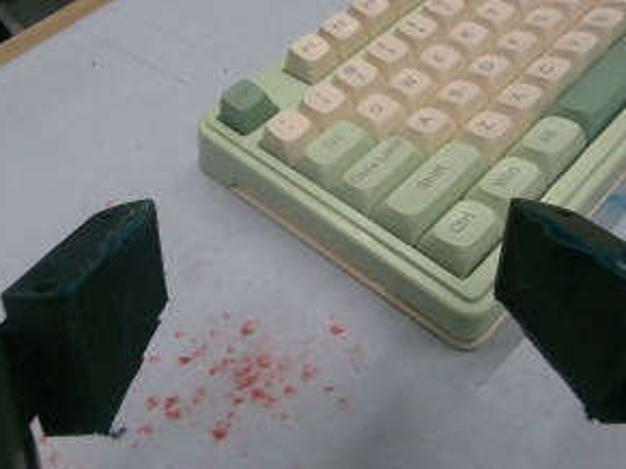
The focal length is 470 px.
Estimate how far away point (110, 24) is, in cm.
34.3
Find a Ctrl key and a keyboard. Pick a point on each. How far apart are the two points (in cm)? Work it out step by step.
Ctrl key: pixel (461, 239), depth ≈ 13.7 cm
Keyboard: pixel (448, 106), depth ≈ 17.1 cm
Offset across the image ≈ 5.1 cm
Depth offset = 17.1 - 13.7 = 3.4 cm
Straight-line distance = √(offset across the image² + depth offset²) = √(5.1² + 3.4²) = 6.1 cm
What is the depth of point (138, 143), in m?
0.249
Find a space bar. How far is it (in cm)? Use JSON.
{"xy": [603, 91], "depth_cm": 16.2}
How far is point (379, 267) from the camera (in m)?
0.153
